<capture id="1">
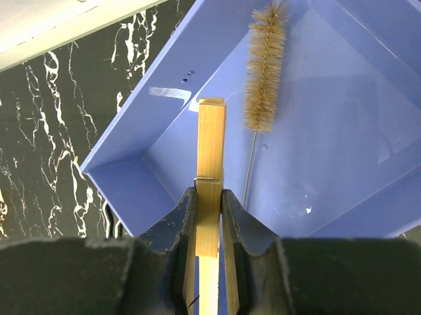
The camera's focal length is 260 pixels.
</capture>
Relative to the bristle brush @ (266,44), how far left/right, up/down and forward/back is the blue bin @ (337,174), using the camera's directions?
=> 5.7 cm to the right / 9.3 cm down / 1.6 cm forward
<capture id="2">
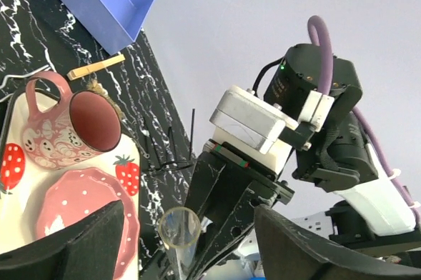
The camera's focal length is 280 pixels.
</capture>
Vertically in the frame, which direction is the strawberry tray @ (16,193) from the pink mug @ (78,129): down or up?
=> down
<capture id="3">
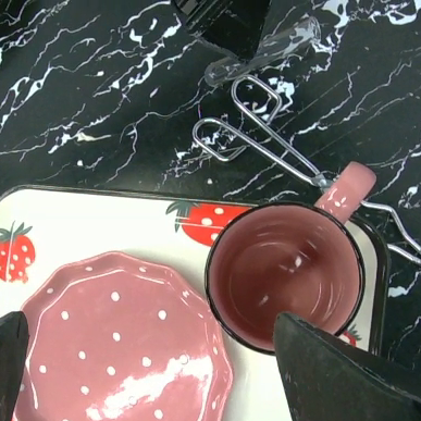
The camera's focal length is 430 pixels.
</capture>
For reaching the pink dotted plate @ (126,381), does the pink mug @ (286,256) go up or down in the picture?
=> down
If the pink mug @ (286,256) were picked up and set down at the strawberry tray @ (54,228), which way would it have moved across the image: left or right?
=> left
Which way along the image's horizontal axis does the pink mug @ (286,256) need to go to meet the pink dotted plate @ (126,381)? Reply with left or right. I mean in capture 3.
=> left
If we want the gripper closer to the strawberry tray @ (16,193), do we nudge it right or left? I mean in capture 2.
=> left
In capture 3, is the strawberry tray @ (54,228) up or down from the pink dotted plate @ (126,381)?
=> up
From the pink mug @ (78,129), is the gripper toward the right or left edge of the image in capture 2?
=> right
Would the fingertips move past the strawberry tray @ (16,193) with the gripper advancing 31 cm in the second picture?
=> yes
